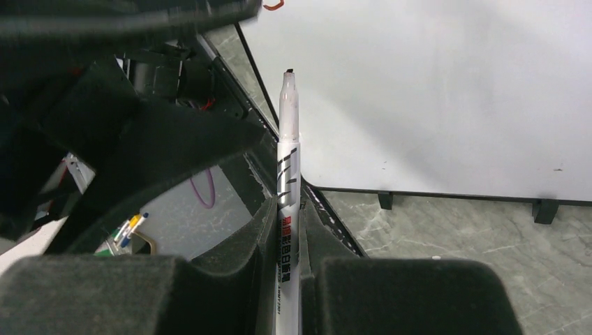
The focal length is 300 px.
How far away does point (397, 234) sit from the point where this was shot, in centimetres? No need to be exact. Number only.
38
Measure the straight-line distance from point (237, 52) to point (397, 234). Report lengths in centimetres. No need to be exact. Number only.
36
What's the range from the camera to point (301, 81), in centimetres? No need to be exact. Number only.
31
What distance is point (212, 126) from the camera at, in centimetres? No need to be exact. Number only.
17
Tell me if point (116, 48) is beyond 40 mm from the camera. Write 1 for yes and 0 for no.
1
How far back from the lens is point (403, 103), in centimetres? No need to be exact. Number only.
27
